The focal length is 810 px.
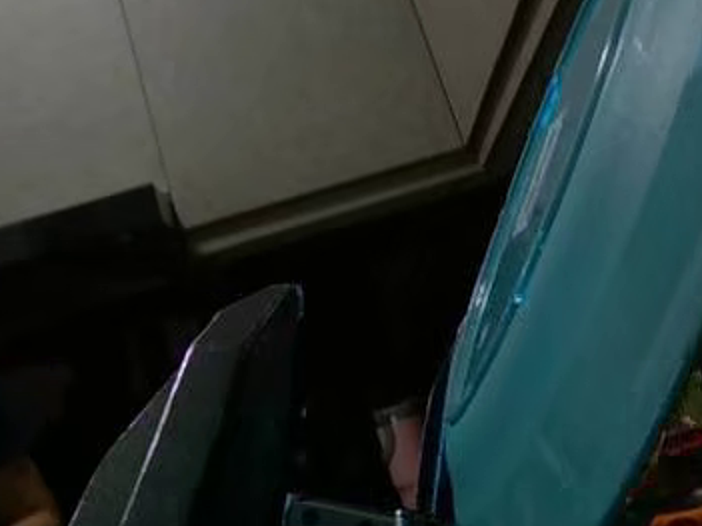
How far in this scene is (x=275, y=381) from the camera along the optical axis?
94mm

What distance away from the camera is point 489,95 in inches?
49.84

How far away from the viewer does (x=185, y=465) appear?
7.5cm

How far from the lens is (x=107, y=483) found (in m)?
0.077
